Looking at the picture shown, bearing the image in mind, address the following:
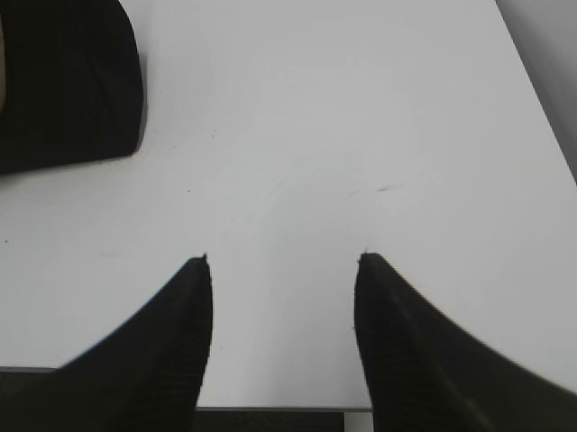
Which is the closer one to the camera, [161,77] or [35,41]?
[35,41]

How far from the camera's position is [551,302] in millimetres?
347

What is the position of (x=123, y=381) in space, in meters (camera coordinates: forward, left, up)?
(0.066, 0.025, -0.027)

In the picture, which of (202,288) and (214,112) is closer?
(202,288)

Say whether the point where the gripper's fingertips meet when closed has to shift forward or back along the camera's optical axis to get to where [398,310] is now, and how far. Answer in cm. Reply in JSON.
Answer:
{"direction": "back", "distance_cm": 3.2}

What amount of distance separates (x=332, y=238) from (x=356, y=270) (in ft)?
0.112

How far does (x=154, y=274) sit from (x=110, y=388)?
1.010ft

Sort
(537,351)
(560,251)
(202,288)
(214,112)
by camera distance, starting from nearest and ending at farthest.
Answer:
(202,288) → (537,351) → (560,251) → (214,112)

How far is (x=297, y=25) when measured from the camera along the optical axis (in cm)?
53.0

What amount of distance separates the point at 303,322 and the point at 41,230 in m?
0.236

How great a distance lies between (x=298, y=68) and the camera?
19.32 inches

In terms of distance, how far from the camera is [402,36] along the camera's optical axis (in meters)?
0.521

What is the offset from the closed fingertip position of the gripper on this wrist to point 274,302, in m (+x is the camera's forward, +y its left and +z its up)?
(0.224, 0.011, -0.055)

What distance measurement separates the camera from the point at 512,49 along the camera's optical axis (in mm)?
510

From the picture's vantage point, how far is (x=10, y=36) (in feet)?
1.053

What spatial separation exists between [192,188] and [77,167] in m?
0.112

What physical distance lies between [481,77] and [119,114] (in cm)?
37.4

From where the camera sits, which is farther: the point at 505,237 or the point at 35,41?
the point at 505,237

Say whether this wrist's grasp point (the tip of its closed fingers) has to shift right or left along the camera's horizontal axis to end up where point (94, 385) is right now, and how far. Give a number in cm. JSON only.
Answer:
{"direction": "left", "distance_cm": 2.7}

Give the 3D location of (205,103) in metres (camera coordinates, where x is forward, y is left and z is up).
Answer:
(0.462, 0.089, 0.100)

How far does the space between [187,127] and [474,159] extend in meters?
0.281

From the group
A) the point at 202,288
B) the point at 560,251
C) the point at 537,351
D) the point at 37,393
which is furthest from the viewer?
the point at 560,251

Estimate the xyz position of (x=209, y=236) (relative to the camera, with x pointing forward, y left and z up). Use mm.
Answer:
(377, 69, -31)

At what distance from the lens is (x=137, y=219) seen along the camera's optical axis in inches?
15.21

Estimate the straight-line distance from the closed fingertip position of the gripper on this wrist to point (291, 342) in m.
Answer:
0.223

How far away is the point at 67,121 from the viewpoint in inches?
14.87

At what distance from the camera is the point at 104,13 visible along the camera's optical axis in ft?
1.249
